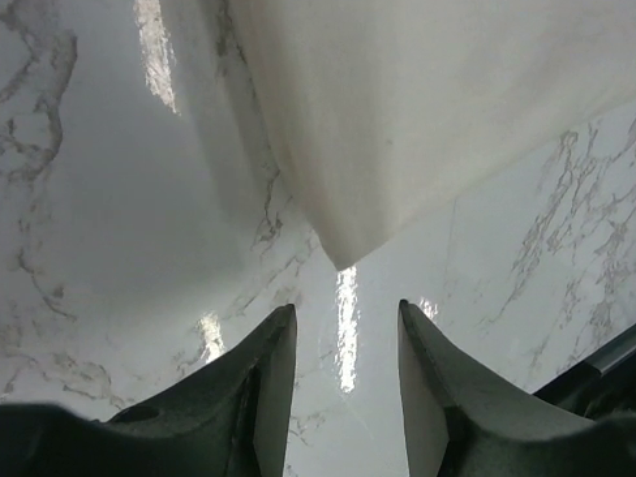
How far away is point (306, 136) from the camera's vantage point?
0.14m

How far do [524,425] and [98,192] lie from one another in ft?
0.36

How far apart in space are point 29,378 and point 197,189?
6.8cm

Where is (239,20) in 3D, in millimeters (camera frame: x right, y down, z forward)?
(-19, -53, 127)

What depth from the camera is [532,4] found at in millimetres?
164

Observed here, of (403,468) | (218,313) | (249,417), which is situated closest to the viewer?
(249,417)

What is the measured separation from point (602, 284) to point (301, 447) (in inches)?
9.12

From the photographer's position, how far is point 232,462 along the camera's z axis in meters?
0.07

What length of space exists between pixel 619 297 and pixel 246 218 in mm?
319

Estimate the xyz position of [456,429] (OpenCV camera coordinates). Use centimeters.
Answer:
(1.9, 2.5, 6.6)

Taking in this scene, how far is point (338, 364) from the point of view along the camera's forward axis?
0.692 ft

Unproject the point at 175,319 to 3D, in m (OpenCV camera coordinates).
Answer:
(-0.043, 0.025, 0.157)

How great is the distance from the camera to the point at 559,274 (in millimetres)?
286

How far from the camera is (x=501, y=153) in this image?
18.3cm

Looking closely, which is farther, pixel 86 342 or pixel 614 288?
pixel 614 288

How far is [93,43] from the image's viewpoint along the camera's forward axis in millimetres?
114

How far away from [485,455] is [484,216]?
178 millimetres

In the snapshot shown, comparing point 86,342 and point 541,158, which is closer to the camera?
point 86,342

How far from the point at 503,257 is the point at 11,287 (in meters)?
0.20

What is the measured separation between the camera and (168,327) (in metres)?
0.16

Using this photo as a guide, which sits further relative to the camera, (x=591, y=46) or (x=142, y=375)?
(x=591, y=46)

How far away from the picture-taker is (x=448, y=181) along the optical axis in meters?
0.17

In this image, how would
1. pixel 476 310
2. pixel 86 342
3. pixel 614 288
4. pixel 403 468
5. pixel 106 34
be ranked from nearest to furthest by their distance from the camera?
1. pixel 106 34
2. pixel 86 342
3. pixel 476 310
4. pixel 403 468
5. pixel 614 288
